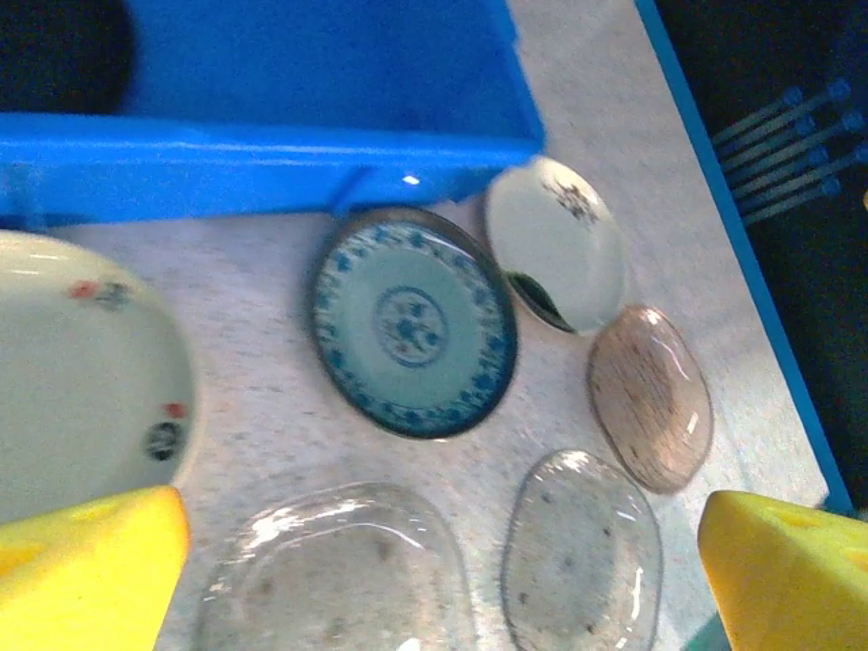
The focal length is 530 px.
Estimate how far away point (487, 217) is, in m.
0.40
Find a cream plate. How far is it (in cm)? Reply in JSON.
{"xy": [98, 383], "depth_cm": 24.2}
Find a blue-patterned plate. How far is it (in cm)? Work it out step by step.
Location: (411, 308)
Edges: (334, 243), (496, 406)
Size in pixels = sqrt((496 - 334)^2 + (406 - 243)^2) = 230 px
True size: about 14.4 cm
Depth = focal length * true size / size in pixels = 530 * 14.4 / 230 = 33.2 cm
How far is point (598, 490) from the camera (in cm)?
39.2
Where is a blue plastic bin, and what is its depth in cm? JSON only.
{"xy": [266, 105], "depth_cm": 32.3}
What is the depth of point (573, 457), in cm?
38.6
